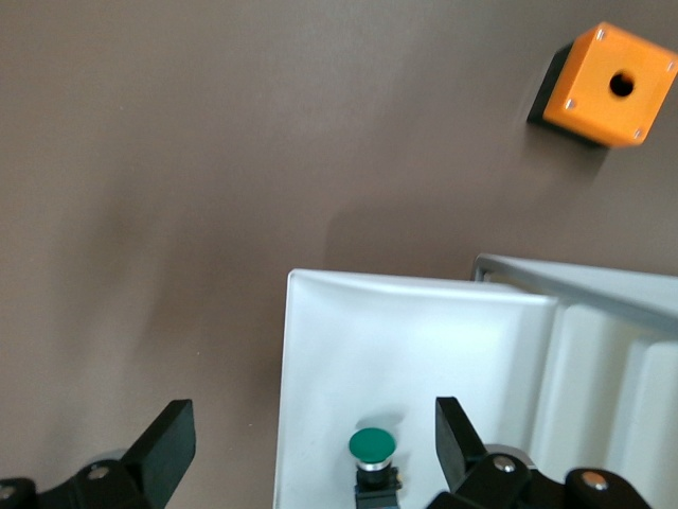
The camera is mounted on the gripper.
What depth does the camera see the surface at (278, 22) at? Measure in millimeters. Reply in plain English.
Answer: The camera sees the surface at (278, 22) at a depth of 374 mm.
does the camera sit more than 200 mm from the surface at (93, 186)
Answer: Yes
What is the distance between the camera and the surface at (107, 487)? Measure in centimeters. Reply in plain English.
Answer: The surface at (107, 487) is at a depth of 10 cm.
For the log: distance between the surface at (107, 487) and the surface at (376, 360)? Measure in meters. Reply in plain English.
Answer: The distance separating the surface at (107, 487) and the surface at (376, 360) is roughly 0.27 m.
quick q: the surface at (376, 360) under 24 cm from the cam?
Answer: No
